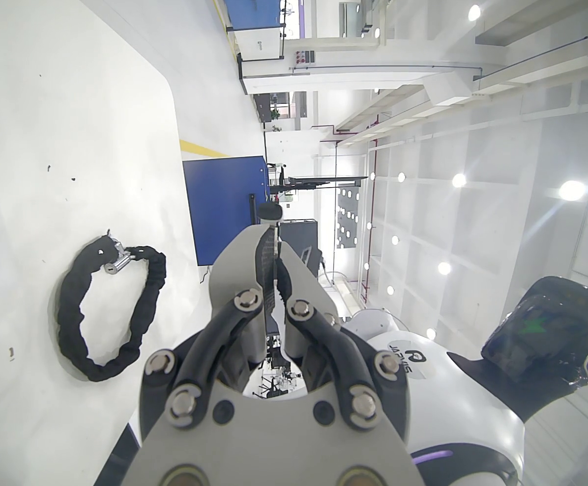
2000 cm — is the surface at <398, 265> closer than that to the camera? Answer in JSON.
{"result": true}

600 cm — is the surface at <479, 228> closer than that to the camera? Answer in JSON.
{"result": true}

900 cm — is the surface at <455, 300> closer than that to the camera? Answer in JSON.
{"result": true}

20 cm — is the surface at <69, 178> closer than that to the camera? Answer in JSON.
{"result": false}

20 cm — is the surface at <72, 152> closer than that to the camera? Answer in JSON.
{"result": false}

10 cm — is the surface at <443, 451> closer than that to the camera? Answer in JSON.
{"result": false}

